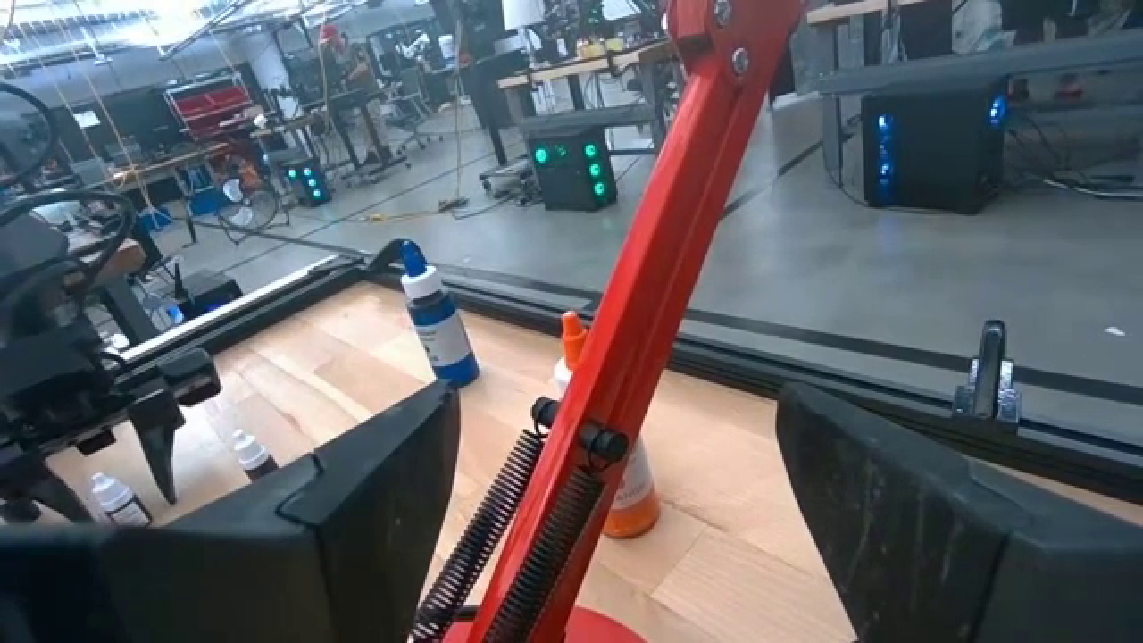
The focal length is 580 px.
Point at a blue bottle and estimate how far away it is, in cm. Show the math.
Position in the image: (431, 304)
Edges: (403, 244), (464, 385)
Size in pixels = sqrt((464 - 403)^2 + (385 - 244)^2) = 154 px
Real size ≈ 11.8 cm
Depth = focal length * real size / size in pixels = 580 * 11.8 / 154 = 44.4 cm
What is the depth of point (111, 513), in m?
0.39
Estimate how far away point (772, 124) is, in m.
4.24
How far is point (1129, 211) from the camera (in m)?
2.09
